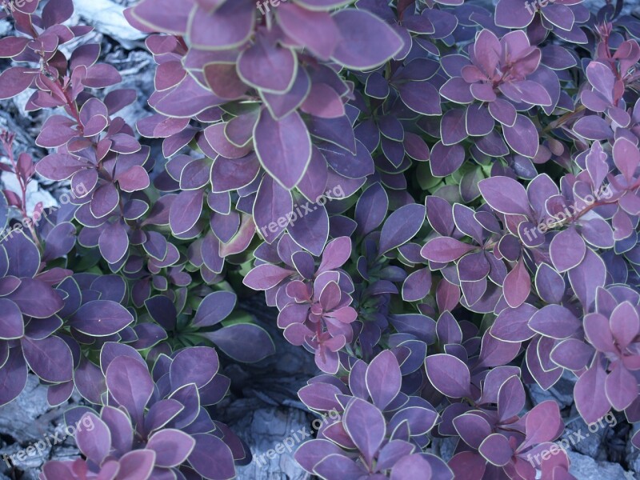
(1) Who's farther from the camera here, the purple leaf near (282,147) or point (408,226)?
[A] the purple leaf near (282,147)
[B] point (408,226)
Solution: B
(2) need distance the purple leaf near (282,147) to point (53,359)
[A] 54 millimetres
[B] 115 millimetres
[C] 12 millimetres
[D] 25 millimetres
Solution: B
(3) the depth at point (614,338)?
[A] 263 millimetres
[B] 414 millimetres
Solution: A
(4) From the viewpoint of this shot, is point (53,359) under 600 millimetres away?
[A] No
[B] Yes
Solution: B
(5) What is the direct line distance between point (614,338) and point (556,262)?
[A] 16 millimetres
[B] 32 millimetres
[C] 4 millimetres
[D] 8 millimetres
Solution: B
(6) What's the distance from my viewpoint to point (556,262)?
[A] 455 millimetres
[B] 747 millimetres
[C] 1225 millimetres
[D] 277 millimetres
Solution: D
